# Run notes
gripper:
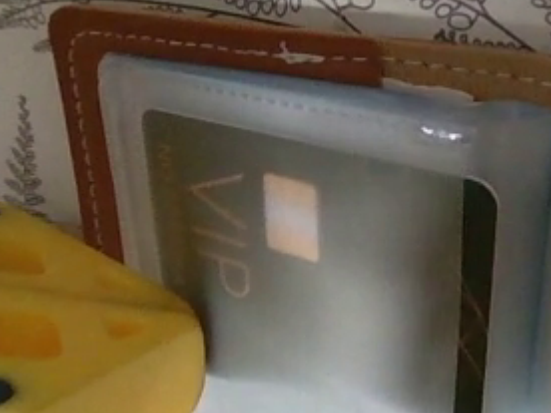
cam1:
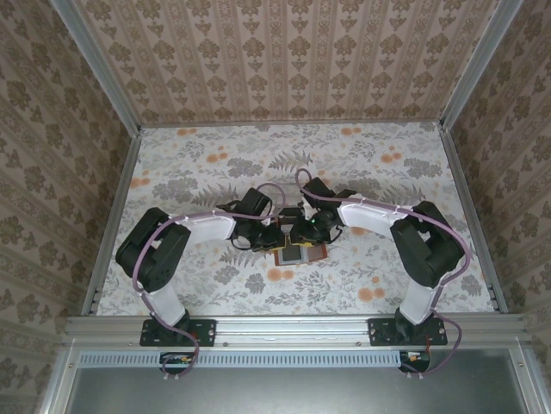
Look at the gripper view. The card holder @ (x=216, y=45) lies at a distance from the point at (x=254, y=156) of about 0.018 m.
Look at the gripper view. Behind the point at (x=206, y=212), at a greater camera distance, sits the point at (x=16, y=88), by 0.032 m.
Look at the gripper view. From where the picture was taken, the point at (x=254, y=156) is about 0.103 m away.
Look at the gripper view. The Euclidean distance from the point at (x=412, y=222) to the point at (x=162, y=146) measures 0.041 m.
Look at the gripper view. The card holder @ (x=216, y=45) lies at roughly 0.110 m from the camera.
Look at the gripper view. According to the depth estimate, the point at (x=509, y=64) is 0.089 m from the camera.
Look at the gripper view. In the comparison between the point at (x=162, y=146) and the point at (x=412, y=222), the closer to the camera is the point at (x=412, y=222).
